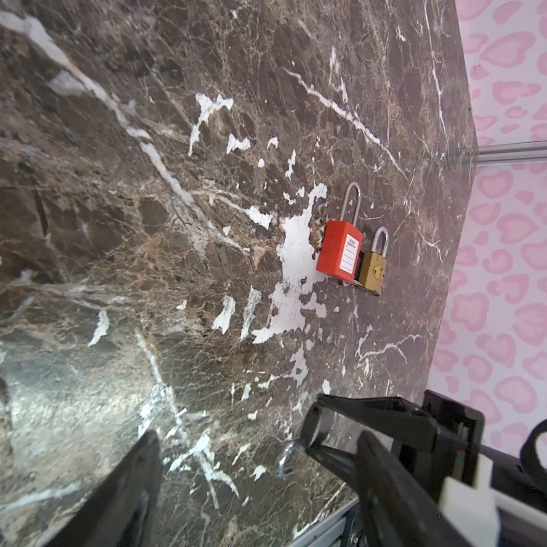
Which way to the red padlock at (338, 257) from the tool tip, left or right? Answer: right
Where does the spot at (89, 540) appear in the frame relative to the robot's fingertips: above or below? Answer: below
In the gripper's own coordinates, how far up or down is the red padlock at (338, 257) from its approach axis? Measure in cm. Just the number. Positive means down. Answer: 2
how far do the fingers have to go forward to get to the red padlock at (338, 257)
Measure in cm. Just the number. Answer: 18
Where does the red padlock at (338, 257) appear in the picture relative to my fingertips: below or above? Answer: above
